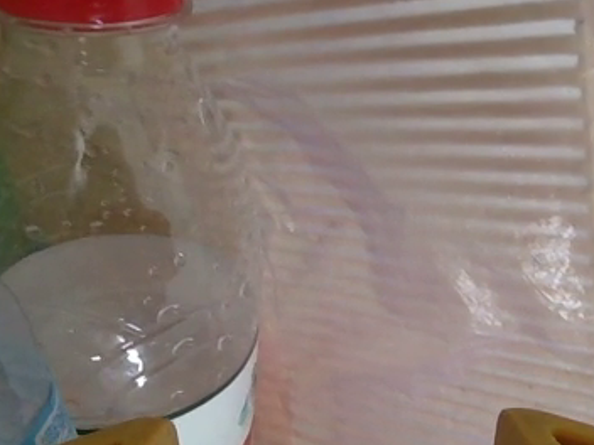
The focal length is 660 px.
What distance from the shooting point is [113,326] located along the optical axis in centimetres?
12.3

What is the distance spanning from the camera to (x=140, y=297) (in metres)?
0.126

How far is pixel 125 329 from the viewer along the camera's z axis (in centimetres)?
12.4

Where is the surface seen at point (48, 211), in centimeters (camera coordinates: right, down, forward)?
(-4.5, -0.2, 12.1)

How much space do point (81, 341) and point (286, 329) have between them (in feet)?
0.179

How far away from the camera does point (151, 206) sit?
127 millimetres

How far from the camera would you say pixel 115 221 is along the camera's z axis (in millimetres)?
125

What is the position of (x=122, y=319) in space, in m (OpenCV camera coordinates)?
(-0.032, 0.018, 0.124)

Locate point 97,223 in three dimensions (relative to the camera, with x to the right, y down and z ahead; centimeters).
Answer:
(-3.7, 0.0, 12.4)

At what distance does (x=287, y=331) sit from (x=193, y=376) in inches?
1.53

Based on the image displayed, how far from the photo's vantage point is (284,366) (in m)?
0.171

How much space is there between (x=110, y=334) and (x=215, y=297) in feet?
0.072

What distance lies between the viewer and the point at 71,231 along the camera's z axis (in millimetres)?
123

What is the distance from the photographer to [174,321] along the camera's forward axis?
0.420ft

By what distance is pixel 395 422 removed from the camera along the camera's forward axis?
16.1 centimetres
